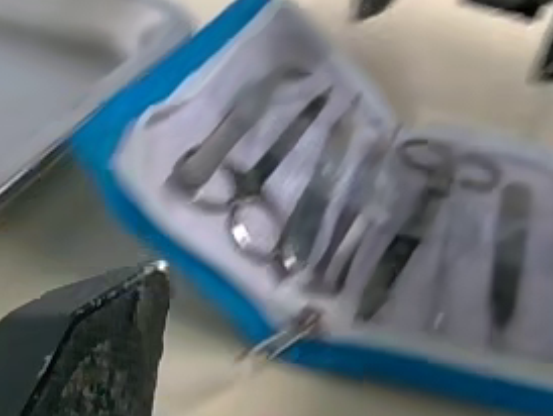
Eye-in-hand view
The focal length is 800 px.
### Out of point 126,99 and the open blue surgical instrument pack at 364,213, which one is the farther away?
It's the open blue surgical instrument pack at 364,213.

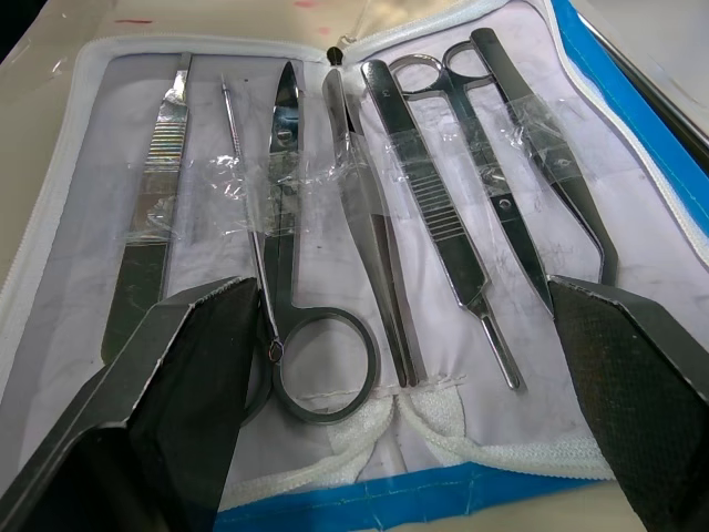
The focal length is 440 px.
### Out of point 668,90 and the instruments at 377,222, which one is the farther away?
It's point 668,90.

